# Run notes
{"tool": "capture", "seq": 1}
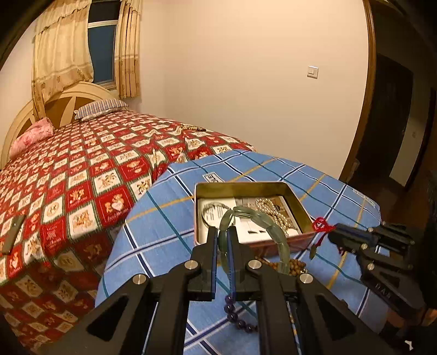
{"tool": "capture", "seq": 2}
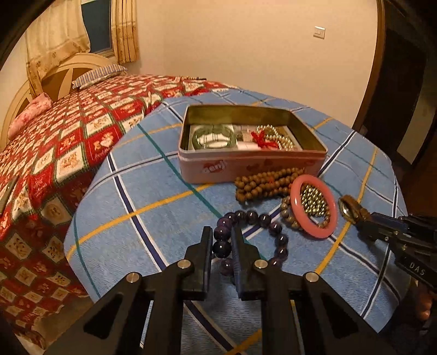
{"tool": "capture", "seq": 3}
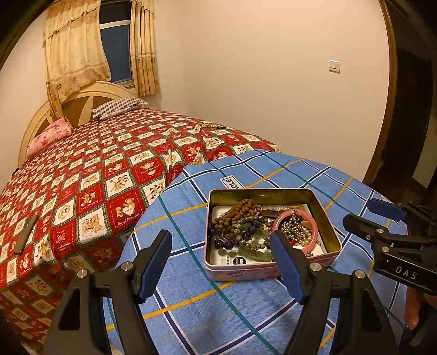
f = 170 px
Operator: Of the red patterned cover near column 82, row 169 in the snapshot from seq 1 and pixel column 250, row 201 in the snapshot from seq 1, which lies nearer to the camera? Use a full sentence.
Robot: Between the red patterned cover near column 82, row 169 in the snapshot from seq 1 and pixel column 250, row 201 in the snapshot from seq 1, the one more in the foreground is pixel column 250, row 201 in the snapshot from seq 1.
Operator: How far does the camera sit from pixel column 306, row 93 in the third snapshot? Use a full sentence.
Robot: The camera is separated from pixel column 306, row 93 in the third snapshot by 102.9 cm.
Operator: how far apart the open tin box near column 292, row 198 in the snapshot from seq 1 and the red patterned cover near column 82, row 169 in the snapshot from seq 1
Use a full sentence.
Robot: The open tin box near column 292, row 198 in the snapshot from seq 1 and the red patterned cover near column 82, row 169 in the snapshot from seq 1 sit about 63.7 cm from each other.
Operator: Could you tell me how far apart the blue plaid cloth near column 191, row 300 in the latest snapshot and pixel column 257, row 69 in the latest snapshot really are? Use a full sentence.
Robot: The distance of the blue plaid cloth near column 191, row 300 in the latest snapshot from pixel column 257, row 69 in the latest snapshot is about 164.2 cm.
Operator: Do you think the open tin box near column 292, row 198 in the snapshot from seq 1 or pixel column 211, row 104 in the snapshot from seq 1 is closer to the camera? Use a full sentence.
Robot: Depth-wise, of the open tin box near column 292, row 198 in the snapshot from seq 1 and pixel column 211, row 104 in the snapshot from seq 1, the nearer is the open tin box near column 292, row 198 in the snapshot from seq 1.
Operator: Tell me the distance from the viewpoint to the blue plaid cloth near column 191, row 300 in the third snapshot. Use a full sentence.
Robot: The blue plaid cloth near column 191, row 300 in the third snapshot is at a depth of 17.9 cm.
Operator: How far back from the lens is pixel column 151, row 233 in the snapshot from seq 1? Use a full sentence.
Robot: The distance between the lens and pixel column 151, row 233 in the snapshot from seq 1 is 26.3 cm.
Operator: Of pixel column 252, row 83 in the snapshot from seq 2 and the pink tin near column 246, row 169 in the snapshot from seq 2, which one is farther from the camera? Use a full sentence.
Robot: Of the pink tin near column 246, row 169 in the snapshot from seq 2 and pixel column 252, row 83 in the snapshot from seq 2, the one sitting further away is pixel column 252, row 83 in the snapshot from seq 2.
